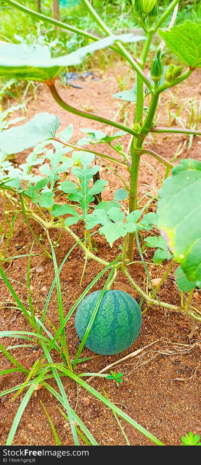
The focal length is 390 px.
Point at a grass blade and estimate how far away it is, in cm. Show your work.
Position in the image: (59, 304)
Edge pixels: (45, 230), (69, 368)
Apparent span = √((69 - 45)² + (368 - 230)²) = 140 px
Physical span ≈ 23.7 cm
Distance = focal length × physical span / apparent span = 390 × 23.7 / 140 = 66.0 cm
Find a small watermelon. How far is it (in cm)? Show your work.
Position in the image: (109, 322)
Edge pixels: (80, 339), (138, 304)
Apparent span = √((138 - 80)² + (339 - 304)²) = 68 px
Physical span ≈ 11.7 cm
Distance = focal length × physical span / apparent span = 390 × 11.7 / 68 = 67.1 cm
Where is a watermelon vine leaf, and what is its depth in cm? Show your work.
Position in the image: (83, 183)
Edge pixels: (84, 218), (89, 154)
Apparent span = √((89 - 84)² + (218 - 154)²) = 64 px
Physical span ≈ 12.3 cm
Distance = focal length × physical span / apparent span = 390 × 12.3 / 64 = 75.0 cm
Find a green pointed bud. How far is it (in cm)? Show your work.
Position in the image: (157, 67)
Edge pixels: (155, 82), (157, 50)
Apparent span = √((157 - 155)² + (82 - 50)²) = 32 px
Physical span ≈ 4.5 cm
Distance = focal length × physical span / apparent span = 390 × 4.5 / 32 = 54.8 cm
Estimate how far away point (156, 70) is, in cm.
54.5
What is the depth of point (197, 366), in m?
0.714
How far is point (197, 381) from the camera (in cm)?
69.5
